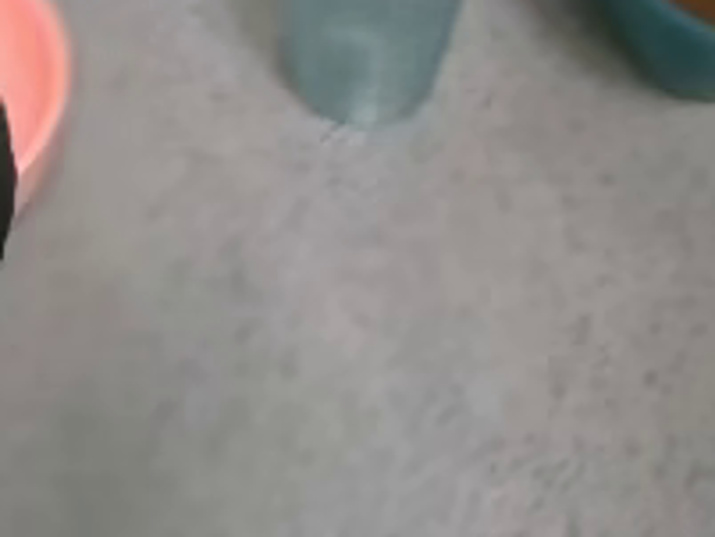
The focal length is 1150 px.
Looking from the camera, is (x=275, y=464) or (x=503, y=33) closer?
(x=275, y=464)

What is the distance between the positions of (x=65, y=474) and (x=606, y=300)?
0.234 m

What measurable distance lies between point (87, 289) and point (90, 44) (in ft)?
0.425

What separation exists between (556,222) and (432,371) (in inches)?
3.69

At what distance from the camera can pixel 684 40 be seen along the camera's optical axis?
1.568 ft

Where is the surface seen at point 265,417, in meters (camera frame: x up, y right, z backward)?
(-0.058, -0.037, -0.464)

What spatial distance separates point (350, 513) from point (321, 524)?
0.46 inches

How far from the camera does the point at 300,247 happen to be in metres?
0.500

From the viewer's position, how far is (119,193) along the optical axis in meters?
0.504

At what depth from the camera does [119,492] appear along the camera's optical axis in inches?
17.56

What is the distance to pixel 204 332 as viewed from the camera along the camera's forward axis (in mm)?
478

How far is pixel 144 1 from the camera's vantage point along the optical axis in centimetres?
55.3

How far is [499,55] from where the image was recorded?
556 mm

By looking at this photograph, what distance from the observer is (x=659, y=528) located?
0.456m

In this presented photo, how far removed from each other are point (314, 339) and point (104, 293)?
90mm

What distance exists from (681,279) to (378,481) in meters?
0.163

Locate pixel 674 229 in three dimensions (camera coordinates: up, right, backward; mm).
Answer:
(18, 143, -519)

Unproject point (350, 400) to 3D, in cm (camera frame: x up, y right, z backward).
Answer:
(-5.2, -0.3, -47.0)

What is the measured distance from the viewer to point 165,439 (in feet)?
1.499
